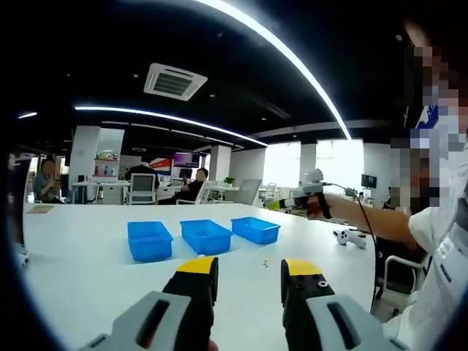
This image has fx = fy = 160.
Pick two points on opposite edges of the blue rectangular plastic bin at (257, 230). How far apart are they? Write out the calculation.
True size: about 18.3 cm
Edges: (231, 222), (276, 237)
Size in pixels = sqrt((276 - 231)^2 + (237 - 222)^2) = 47 px
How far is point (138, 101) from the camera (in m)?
2.37
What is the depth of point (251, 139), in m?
4.72
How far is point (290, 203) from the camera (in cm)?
45.3
